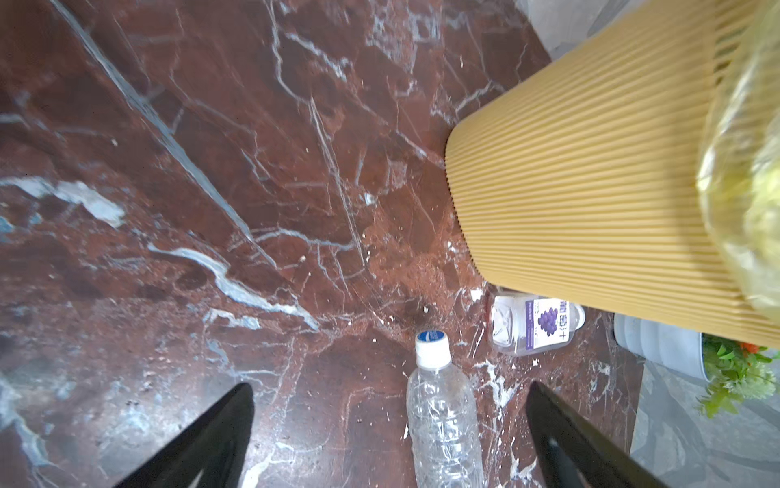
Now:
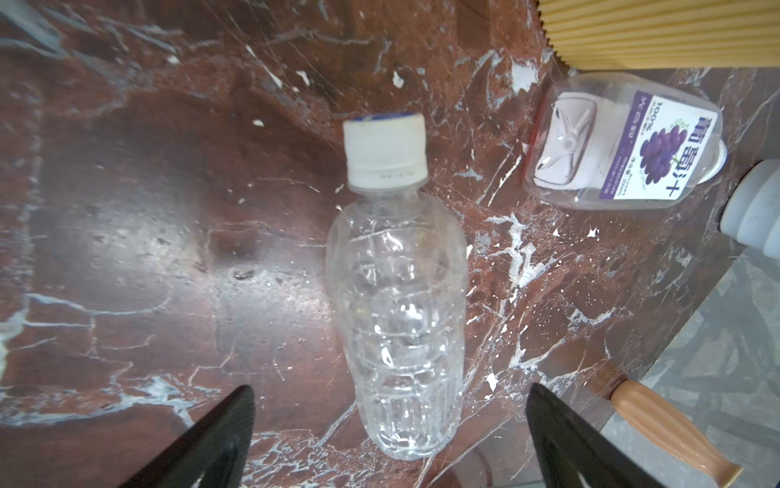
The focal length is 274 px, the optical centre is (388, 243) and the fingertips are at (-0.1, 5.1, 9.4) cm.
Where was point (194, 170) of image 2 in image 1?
[349, 366]
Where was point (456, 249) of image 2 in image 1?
[467, 389]
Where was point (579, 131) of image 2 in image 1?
[507, 319]
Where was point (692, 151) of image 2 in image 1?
[563, 316]
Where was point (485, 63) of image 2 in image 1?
[459, 293]
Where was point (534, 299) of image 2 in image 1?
[513, 415]
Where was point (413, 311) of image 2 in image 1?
[451, 426]
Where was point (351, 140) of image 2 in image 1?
[420, 349]
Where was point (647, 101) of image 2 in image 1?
[532, 303]
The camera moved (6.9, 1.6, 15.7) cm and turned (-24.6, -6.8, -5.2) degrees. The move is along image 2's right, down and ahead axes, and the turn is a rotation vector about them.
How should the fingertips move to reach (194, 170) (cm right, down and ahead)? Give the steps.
Match in image 1: (349, 366)
Lens distortion: small
Corrected for the turn = (349, 366) rotated by (24.6, 6.8, 5.2) degrees = (379, 238)
Shift in x = 379 - 194 = 185 px
Pixels from centre = 379 - 388 = -9 px
Depth = (focal length × move right - pixels from centre × move ahead) / shift = (274 × 6.9 - (-9) × 15.7) / 185 = (1890.6 - (-141.3)) / 185 = 2031.9 / 185 = 11.0 cm
Right of the camera ≈ -7.8 cm
Down from the camera ≈ -2.7 cm
From the fingertips = (right, down, depth) - fingertips = (-7.8, -2.7, 11.0) - (-0.1, 5.1, 9.4) = (-7.7, -7.8, 1.6) cm
Would the fingertips close on that exact spot? no
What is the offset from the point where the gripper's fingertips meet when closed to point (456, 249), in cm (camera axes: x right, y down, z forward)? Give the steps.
Match in image 1: (467, 389)
Lens distortion: small, but non-square pixels can throw off triangulation
Depth ≈ 10.8 cm
Right of the camera = (x - centre x) × depth / focal length = (456 - 388) × 10.8 / 274 = 2.7 cm
Down from the camera = (y - centre y) × depth / focal length = (249 - 243) × 10.8 / 274 = 0.2 cm
From the fingertips = (right, down, depth) - fingertips = (2.7, 0.2, 10.8) - (-0.1, 5.1, 9.4) = (2.8, -4.9, 1.4) cm
Would the fingertips close on that exact spot? no
